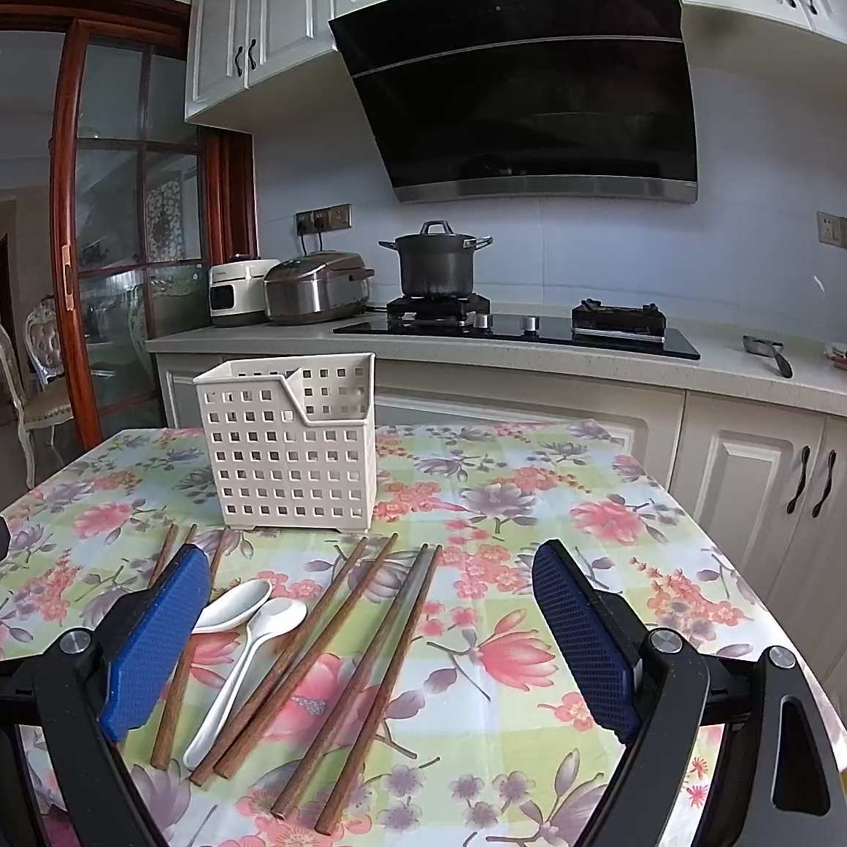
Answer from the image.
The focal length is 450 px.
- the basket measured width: 14.7cm
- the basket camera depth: 36.8cm
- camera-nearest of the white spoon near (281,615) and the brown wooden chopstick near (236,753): the brown wooden chopstick
